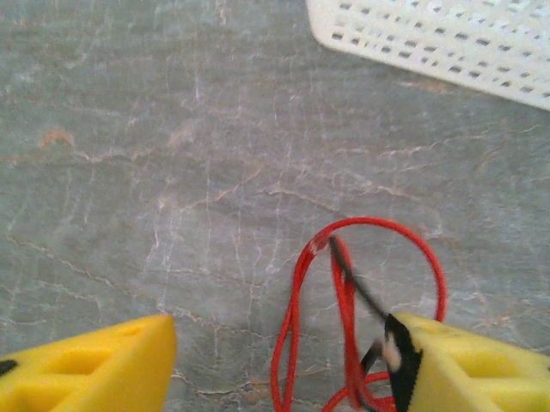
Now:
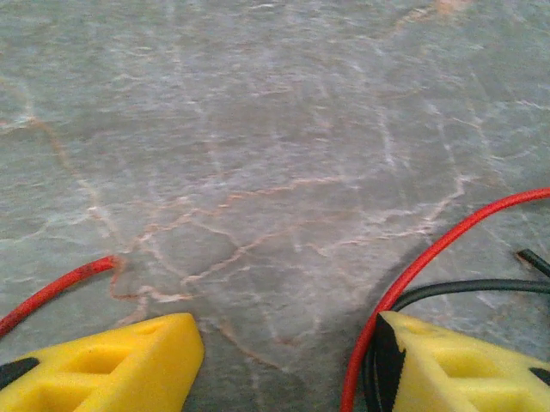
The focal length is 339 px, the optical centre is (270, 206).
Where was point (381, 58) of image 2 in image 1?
out of view
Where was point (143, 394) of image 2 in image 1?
on the gripper
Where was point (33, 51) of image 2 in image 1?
[440, 194]
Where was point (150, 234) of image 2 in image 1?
[508, 317]
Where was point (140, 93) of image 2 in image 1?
[498, 232]
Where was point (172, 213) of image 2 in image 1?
[519, 307]
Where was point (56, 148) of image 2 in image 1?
[454, 253]
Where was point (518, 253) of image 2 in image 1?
out of view
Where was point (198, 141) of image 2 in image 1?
[532, 267]
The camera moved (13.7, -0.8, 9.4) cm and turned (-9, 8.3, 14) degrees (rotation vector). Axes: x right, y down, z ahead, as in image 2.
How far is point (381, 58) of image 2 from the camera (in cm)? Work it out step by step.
In image 1: out of view, so can't triangulate
Depth by eye ≈ 12.0 cm
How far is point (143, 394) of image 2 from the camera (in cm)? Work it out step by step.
In image 1: it moves with the camera, so can't triangulate
Depth by eye ≈ 6.9 cm
